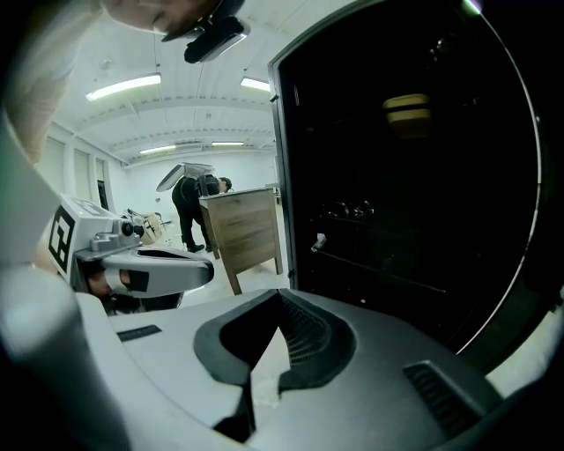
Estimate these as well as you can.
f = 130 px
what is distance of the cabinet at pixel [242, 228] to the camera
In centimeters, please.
87.7

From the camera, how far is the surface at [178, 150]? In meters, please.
4.221

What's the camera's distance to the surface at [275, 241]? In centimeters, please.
106.8

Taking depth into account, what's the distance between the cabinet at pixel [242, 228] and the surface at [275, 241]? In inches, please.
12.1

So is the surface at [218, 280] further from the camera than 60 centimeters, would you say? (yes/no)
yes

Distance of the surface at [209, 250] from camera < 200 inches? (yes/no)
yes

